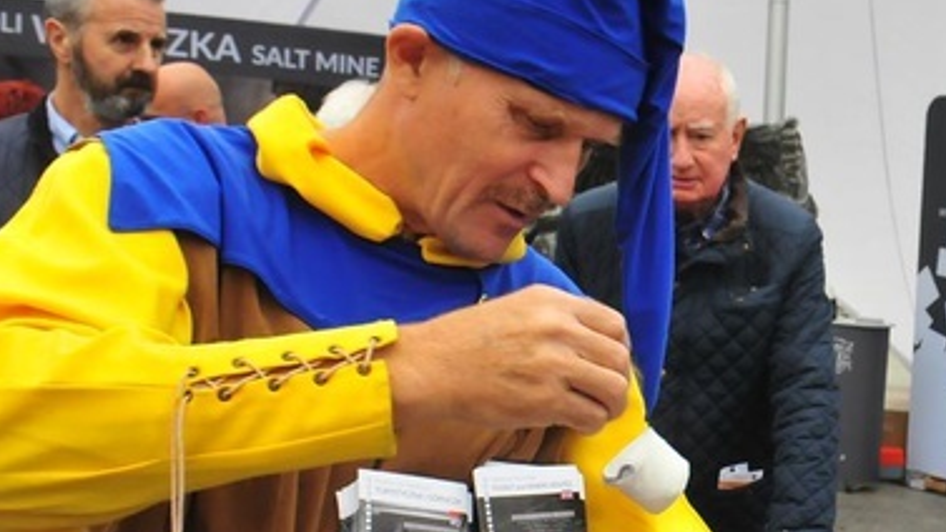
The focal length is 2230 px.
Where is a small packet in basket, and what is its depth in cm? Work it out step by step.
Location: (402, 515)
Endpoints: (340, 515), (473, 515)
Apparent span = 473 - 340 = 133 px
Real span ≈ 9.7 cm
Depth = focal length · real span / apparent span = 2230 · 9.7 / 133 = 162.6 cm
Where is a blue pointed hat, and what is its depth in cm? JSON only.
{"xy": [580, 56], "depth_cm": 168.2}
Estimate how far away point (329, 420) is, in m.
1.505
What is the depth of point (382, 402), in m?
1.519
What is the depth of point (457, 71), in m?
1.688
